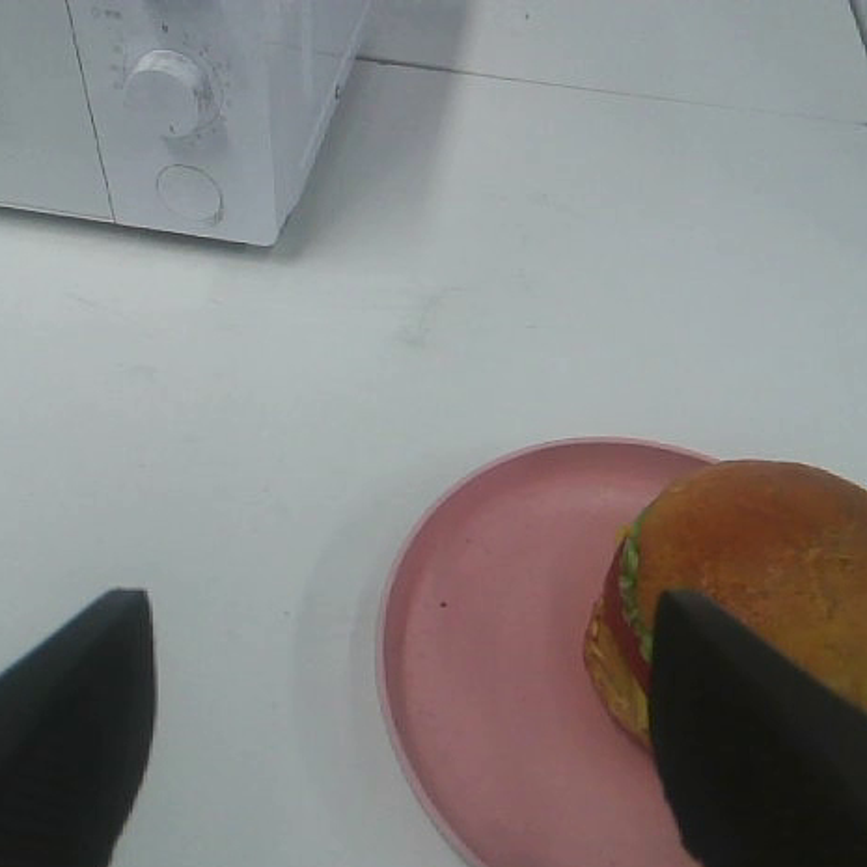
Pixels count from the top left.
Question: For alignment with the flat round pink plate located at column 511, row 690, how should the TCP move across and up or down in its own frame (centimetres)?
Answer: It needs 4.6 cm right and 16.2 cm down.

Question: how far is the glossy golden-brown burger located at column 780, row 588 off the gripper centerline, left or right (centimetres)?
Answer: Just about 12.4 cm right.

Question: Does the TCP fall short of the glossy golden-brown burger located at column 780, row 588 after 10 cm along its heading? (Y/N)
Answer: Y.

